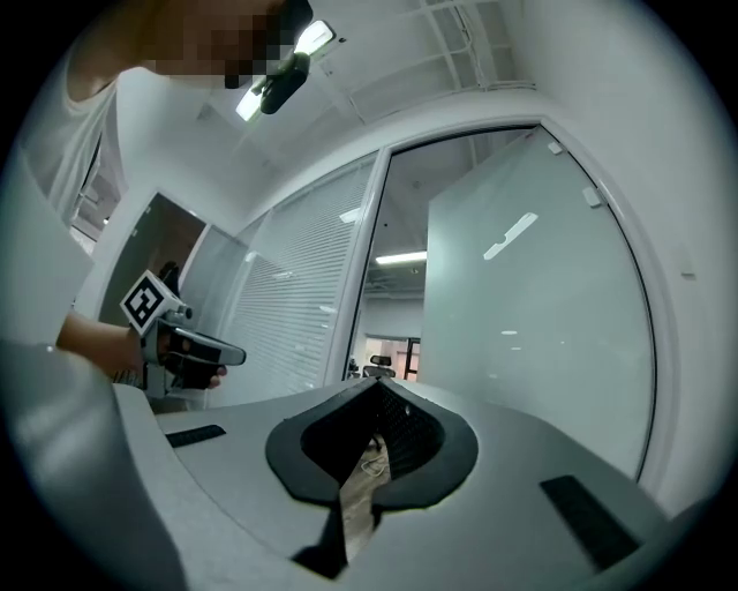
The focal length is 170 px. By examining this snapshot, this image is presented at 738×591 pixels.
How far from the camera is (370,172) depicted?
90.8cm

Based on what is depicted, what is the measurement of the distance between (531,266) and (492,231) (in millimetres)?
171

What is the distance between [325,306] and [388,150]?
41.45 inches

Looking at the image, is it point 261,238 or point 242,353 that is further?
point 261,238

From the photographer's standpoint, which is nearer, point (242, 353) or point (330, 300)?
point (242, 353)

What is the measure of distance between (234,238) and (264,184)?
3.457ft

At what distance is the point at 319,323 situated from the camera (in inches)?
24.59

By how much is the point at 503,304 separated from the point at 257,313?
1.116m

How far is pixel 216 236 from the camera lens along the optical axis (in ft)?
6.635

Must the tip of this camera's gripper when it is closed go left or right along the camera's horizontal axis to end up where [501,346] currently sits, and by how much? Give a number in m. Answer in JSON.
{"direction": "right", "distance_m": 0.333}

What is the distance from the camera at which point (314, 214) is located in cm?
100.3

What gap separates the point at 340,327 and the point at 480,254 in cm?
51.0

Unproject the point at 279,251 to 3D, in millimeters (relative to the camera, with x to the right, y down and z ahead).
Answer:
(-592, -268, 1033)

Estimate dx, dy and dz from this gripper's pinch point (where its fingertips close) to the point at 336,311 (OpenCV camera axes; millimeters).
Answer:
(-116, 12, 493)

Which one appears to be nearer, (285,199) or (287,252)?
(287,252)

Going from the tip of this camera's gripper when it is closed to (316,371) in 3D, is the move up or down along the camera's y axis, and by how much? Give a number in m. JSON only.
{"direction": "down", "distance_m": 0.216}

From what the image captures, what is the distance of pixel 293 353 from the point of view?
63.8 centimetres

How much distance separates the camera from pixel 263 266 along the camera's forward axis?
1079 millimetres

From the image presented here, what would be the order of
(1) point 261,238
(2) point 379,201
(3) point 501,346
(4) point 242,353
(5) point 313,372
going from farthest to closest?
(1) point 261,238, (2) point 379,201, (5) point 313,372, (3) point 501,346, (4) point 242,353

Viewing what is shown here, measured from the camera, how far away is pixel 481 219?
535mm

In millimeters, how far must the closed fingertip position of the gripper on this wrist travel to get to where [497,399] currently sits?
434

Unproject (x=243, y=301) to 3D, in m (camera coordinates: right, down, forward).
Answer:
(-0.876, 0.064, 1.041)

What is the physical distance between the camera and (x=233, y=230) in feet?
7.350

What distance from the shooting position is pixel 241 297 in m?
1.093

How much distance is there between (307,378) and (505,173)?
112.2 cm

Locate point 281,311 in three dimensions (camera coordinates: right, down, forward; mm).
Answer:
(-429, 89, 780)

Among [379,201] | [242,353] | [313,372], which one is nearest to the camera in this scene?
[242,353]
